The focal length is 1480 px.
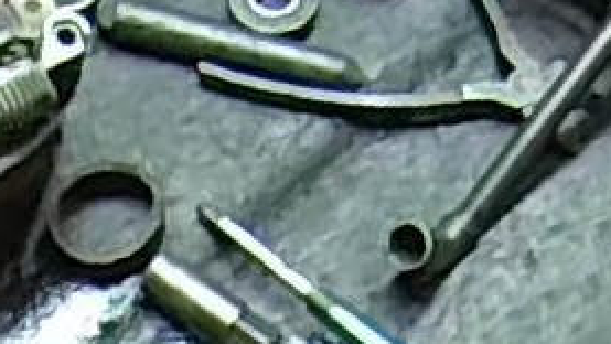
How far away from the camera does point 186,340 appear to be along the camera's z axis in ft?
1.678

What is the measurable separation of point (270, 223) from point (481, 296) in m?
0.081

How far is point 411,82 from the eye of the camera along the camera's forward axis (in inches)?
22.38

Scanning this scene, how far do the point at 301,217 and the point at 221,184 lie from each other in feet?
0.104

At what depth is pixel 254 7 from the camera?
0.564 metres

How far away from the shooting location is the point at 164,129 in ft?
1.789

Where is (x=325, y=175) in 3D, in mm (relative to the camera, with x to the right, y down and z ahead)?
(7, 1, 550)

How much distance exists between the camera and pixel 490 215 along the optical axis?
1.751 ft

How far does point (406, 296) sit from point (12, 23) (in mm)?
173

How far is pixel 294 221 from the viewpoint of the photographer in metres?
0.541

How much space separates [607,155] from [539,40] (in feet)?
0.208

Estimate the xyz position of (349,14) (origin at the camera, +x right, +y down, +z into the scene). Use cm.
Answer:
(1.7, -6.2, 57.6)

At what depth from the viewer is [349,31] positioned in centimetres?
57.3

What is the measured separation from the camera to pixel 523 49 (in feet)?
1.904

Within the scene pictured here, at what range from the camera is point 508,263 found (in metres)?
0.529

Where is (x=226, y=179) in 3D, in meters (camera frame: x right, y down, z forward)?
(-0.029, 0.003, 0.537)

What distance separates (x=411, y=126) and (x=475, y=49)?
0.151ft

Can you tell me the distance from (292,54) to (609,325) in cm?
15.1
